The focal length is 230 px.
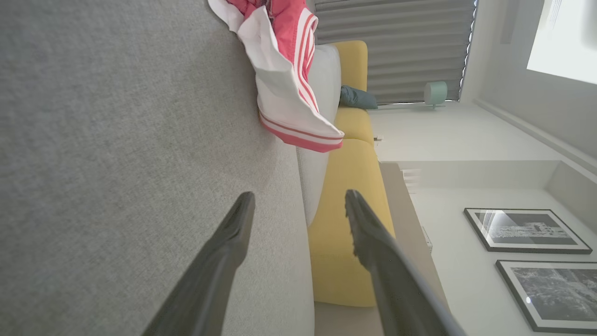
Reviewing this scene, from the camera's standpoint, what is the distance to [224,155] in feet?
0.632

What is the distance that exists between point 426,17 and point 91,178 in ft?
13.343

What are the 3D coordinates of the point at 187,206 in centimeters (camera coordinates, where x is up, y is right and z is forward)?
(-2.0, -7.6, 15.5)

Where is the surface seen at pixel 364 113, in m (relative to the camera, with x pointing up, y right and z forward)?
(0.656, 0.670, 2.310)

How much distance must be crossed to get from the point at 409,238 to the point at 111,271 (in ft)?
4.498

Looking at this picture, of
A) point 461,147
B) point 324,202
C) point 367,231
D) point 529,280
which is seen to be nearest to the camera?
point 367,231

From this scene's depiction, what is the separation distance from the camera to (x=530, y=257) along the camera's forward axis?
133.0cm

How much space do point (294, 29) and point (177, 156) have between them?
0.181 meters

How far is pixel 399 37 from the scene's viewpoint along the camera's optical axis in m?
3.180

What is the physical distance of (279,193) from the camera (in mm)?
321

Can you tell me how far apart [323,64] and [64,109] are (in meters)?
1.270

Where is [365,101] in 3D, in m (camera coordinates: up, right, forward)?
(0.808, 0.714, 2.423)

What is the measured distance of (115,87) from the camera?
109 millimetres

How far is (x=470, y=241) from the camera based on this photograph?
4.965 ft

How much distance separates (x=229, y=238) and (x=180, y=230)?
9.1 centimetres

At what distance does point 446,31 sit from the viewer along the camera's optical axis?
304.3cm

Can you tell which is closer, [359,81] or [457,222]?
[457,222]

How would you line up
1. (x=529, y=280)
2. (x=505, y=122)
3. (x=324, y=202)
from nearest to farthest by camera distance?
1. (x=324, y=202)
2. (x=529, y=280)
3. (x=505, y=122)

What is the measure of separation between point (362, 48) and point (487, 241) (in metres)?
2.264

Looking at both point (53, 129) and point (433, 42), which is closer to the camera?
point (53, 129)

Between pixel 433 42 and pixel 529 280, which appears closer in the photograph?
pixel 529 280

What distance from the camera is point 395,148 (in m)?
2.245

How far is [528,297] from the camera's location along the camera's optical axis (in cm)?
111.3
